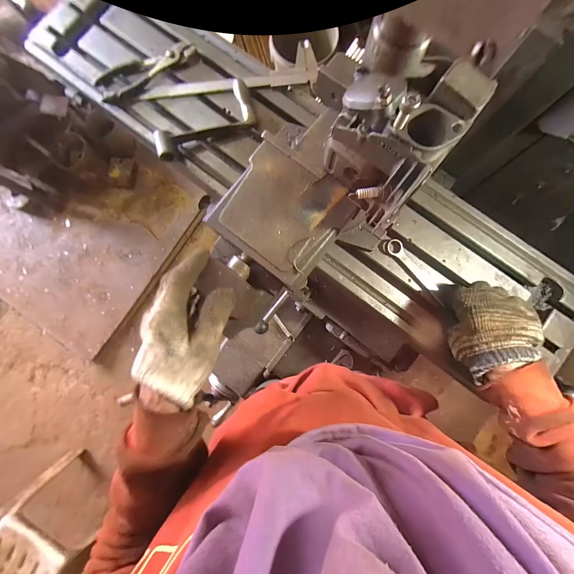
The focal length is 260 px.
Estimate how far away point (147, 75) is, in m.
0.47
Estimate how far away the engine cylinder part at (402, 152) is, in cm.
24.8
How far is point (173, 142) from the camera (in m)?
0.45
